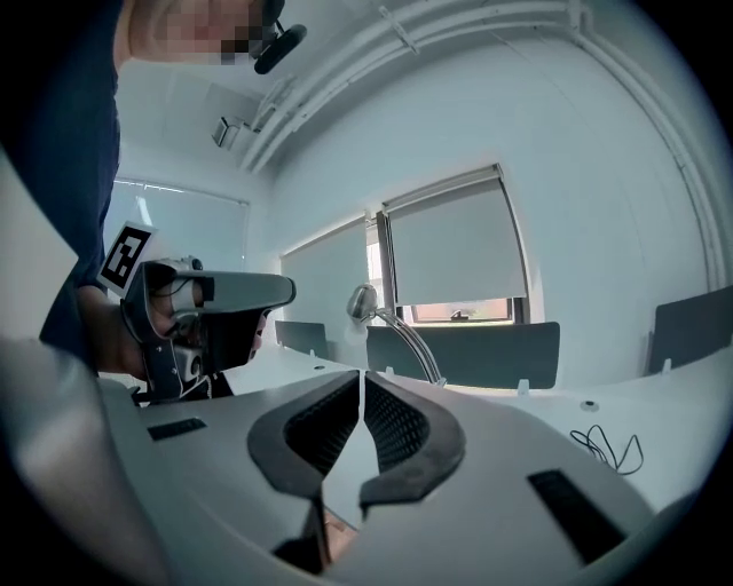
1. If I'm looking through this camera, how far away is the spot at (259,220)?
5.8 feet
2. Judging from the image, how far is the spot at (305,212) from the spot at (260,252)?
2.6 feet
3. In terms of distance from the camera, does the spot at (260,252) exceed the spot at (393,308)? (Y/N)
Y
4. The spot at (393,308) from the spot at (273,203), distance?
6.2 feet
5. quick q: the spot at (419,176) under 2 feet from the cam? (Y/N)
N
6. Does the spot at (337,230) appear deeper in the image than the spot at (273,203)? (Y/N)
N
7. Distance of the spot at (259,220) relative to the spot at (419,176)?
5.9 feet
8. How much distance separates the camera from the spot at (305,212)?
4.6 feet
